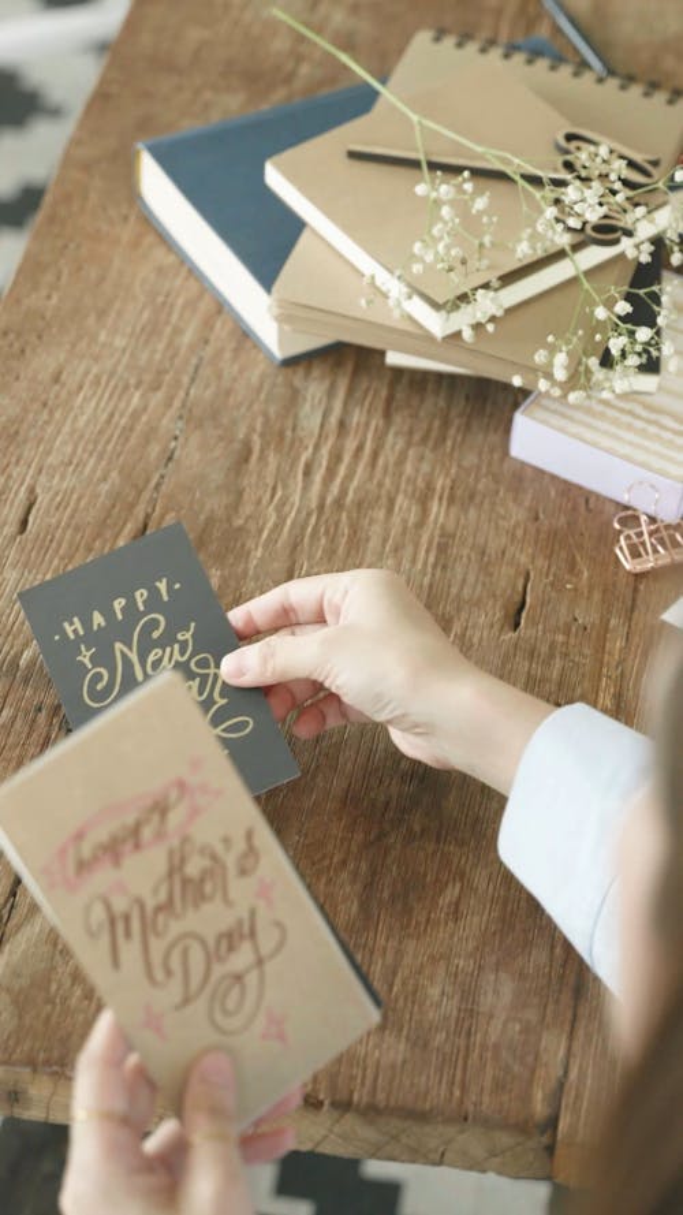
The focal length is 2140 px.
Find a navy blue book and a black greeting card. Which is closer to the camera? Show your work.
Navy blue book: at (239, 205), depth ≈ 114.5 cm
Black greeting card: at (148, 641), depth ≈ 97.1 cm
Comparison: 97.1 < 114.5
Closer to the camera: black greeting card
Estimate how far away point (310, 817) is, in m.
0.945
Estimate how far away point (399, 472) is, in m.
1.083
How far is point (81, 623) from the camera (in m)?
0.975
